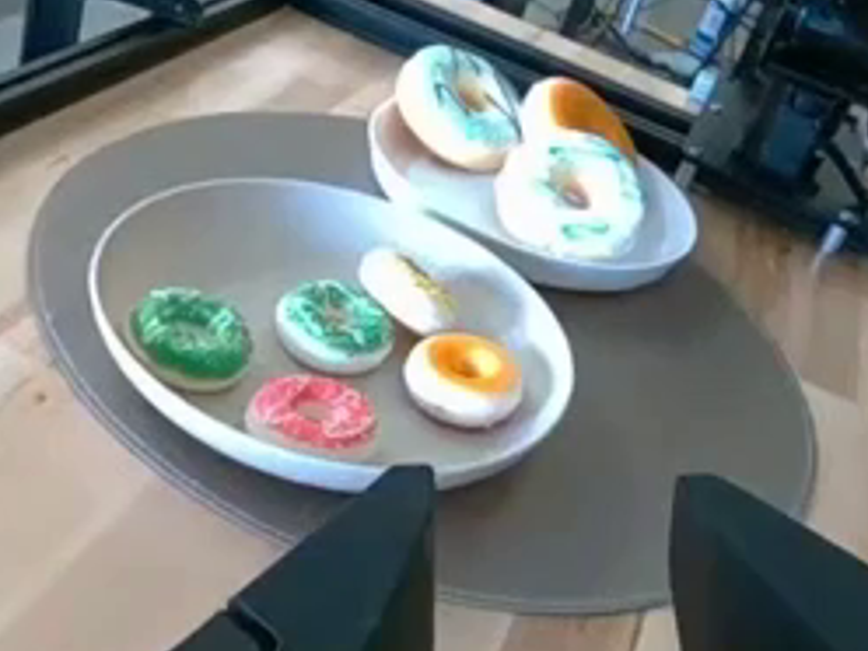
If the red-iced donut @ x=316, y=414 stays put and the orange-iced donut @ x=460, y=376 is nudged so they separate, which way is the orange-iced donut @ x=460, y=376 nudged, right or left, as the camera sees it?
Right.

If x runs from the photo's left edge rightward, is the red-iced donut @ x=316, y=414's x minus the orange-iced donut @ x=460, y=376's x negative?
Yes.

